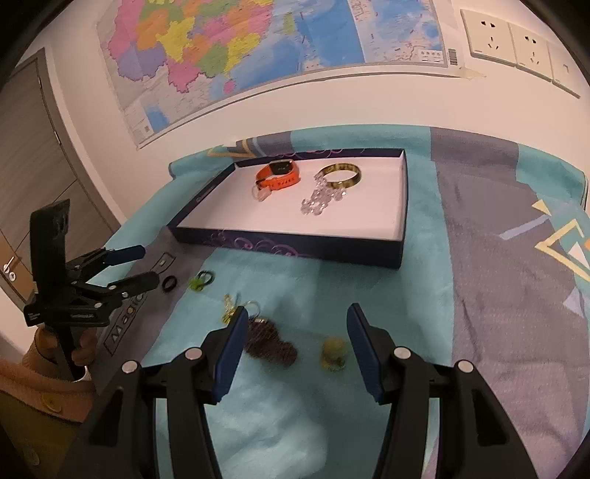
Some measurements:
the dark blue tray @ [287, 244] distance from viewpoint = 20.7 centimeters.
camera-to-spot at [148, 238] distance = 35.2 centimeters.
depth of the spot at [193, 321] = 19.5 centimeters.
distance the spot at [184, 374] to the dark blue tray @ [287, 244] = 15.6 centimeters.
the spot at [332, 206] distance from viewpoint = 25.8 centimeters.
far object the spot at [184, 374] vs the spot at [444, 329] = The spot at [444, 329].
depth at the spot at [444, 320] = 13.2 centimeters.
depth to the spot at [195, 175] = 53.0 centimeters.
